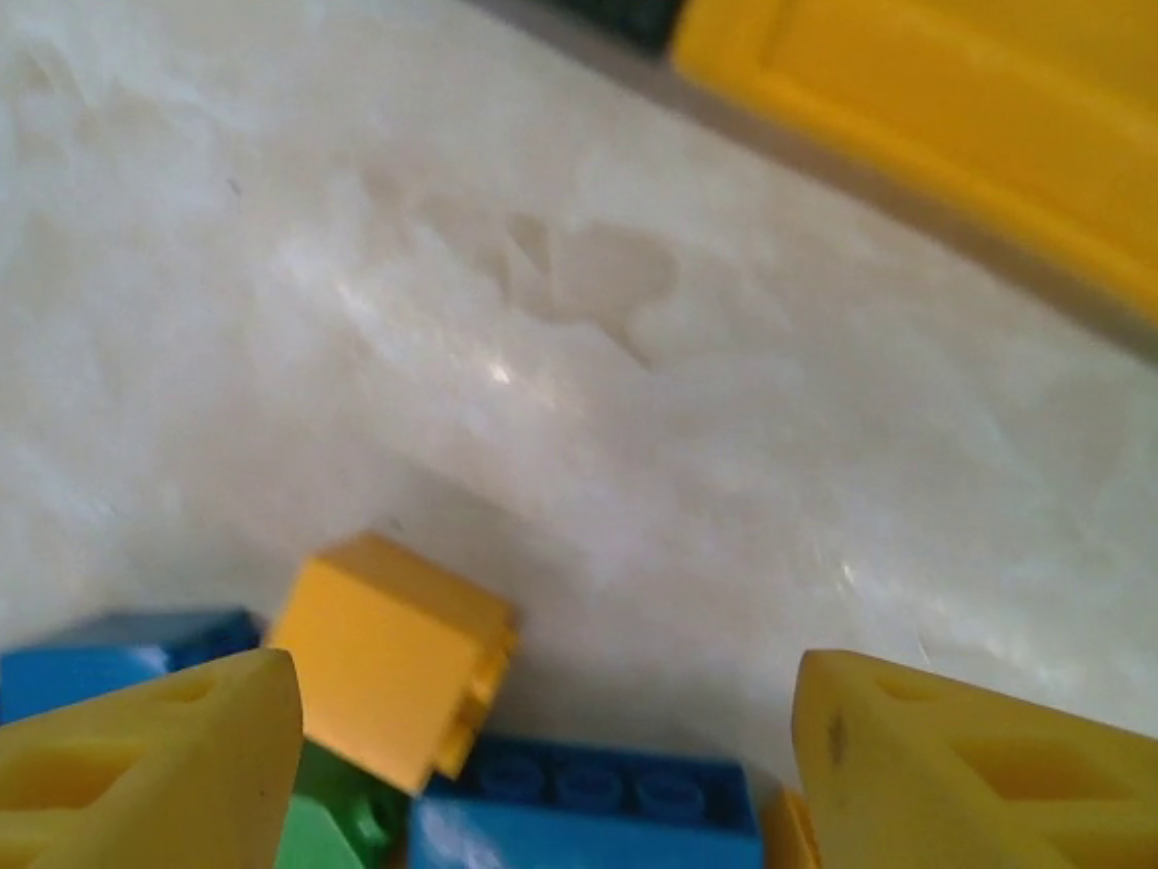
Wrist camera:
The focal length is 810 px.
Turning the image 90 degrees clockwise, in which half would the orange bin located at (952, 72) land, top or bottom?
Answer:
bottom
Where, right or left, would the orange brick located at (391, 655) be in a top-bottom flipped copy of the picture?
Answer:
left
